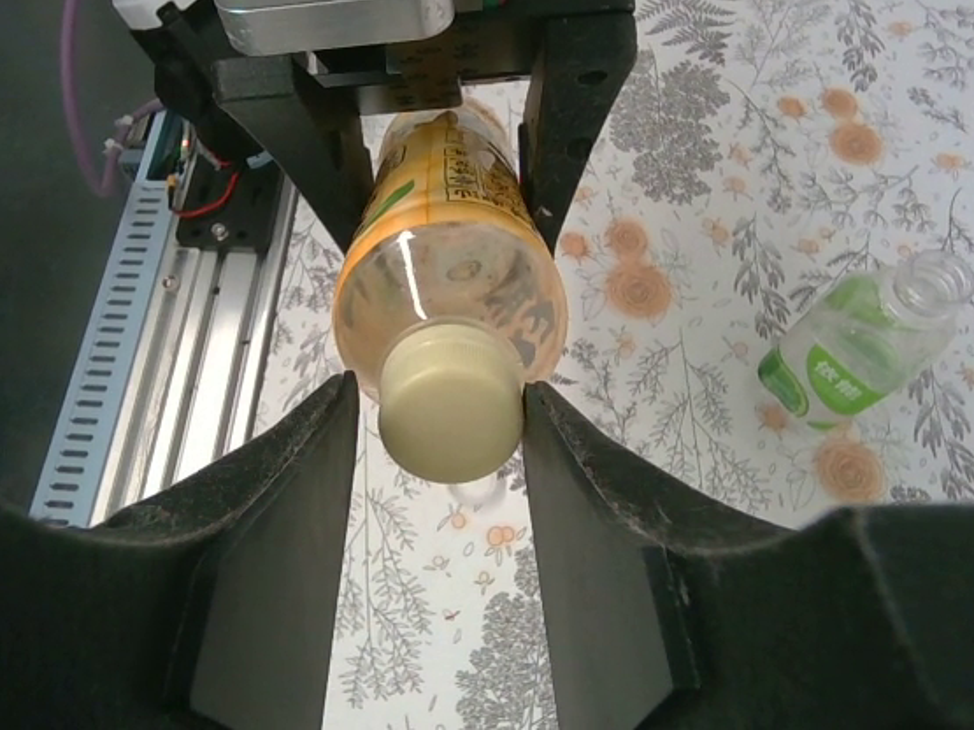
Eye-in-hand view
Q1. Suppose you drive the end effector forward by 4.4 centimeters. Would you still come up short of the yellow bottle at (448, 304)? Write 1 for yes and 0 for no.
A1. 0

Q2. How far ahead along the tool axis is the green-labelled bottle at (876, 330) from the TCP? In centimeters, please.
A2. Approximately 12.3 centimeters.

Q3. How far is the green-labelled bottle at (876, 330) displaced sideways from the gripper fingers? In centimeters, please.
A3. 20.9 centimeters to the right.

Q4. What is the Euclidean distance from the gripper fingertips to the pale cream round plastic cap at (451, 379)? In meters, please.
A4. Approximately 0.012 meters.

